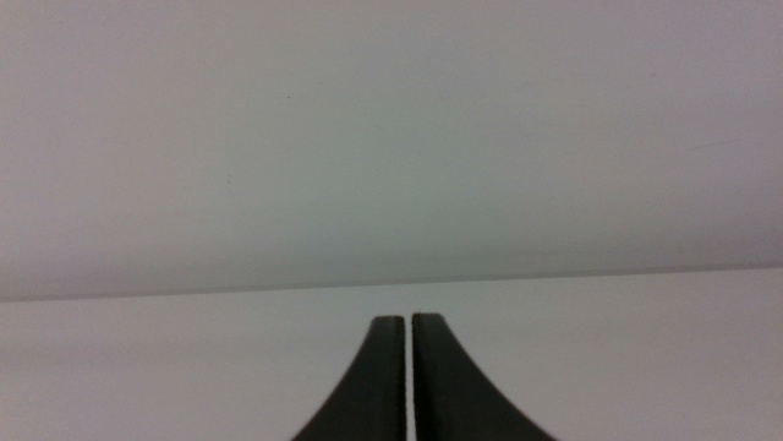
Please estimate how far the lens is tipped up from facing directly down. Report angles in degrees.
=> 68°.
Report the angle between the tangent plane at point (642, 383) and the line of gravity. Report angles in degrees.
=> 90°.
